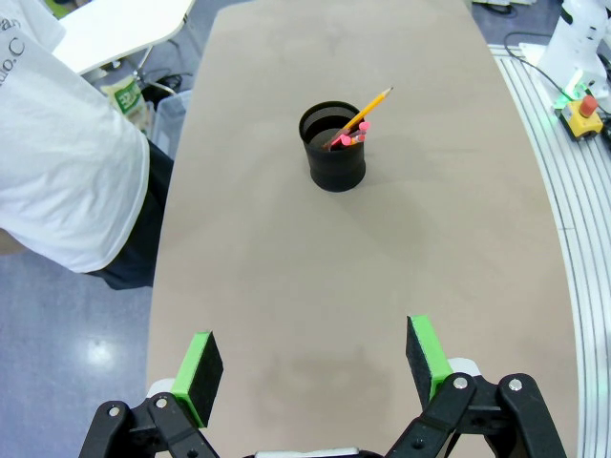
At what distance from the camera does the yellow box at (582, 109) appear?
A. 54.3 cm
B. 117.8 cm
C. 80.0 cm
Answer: A
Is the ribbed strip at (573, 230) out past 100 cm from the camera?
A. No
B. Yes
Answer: A
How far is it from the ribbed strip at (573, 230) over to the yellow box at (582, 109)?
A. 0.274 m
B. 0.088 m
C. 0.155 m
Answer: A
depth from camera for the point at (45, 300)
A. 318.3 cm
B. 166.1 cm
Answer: B
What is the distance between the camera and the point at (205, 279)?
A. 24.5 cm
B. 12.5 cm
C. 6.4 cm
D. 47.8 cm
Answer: D
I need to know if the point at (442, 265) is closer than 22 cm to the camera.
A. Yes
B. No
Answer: B
